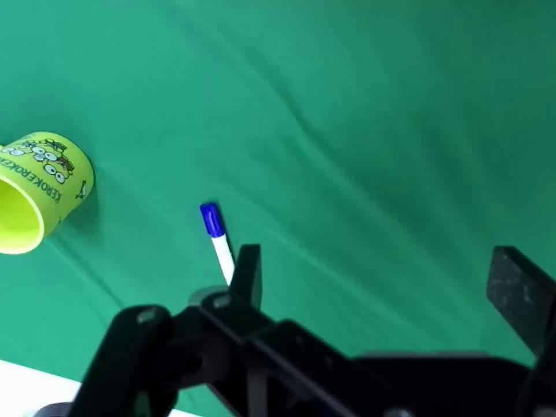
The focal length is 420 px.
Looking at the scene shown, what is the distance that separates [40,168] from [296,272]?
0.283 metres

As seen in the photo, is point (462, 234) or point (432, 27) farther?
point (462, 234)

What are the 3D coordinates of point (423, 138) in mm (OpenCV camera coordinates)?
(141, -68, 405)

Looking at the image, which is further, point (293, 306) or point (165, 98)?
point (293, 306)

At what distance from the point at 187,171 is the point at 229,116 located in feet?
0.255

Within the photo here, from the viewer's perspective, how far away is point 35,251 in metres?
0.526

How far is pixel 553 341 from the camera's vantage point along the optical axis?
0.089 metres

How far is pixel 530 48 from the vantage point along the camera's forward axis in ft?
1.166

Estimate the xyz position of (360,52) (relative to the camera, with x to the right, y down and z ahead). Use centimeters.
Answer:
(7.3, -13.8, 37.3)

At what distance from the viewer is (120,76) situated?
0.409 m

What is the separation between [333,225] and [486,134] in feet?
0.581

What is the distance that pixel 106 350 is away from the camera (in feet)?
0.318

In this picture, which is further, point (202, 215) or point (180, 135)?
point (202, 215)

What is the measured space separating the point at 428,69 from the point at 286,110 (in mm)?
134

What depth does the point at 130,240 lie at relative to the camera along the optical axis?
0.504 metres

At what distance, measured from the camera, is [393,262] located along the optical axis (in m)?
0.481

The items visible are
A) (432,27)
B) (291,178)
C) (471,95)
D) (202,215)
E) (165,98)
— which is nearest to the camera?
(432,27)

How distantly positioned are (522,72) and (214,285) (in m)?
0.397

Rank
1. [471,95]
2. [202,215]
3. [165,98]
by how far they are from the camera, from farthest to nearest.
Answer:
[202,215], [165,98], [471,95]

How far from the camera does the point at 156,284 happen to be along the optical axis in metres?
0.534

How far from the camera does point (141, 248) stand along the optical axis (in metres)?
0.508

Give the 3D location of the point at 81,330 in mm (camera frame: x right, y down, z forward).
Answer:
(-265, 166, 589)

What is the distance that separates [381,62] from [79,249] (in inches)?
15.73
